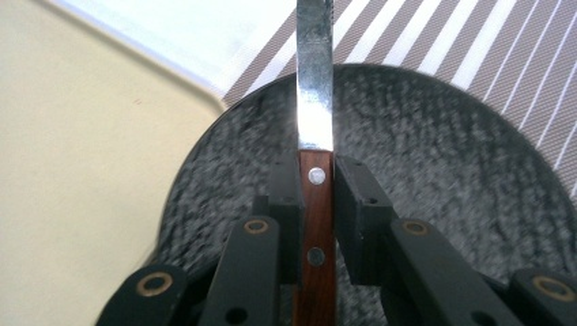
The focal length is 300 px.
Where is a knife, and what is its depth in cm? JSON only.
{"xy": [315, 294], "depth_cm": 9.1}
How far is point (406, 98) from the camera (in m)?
0.17
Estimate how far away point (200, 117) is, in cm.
20.0
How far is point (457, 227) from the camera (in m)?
0.15
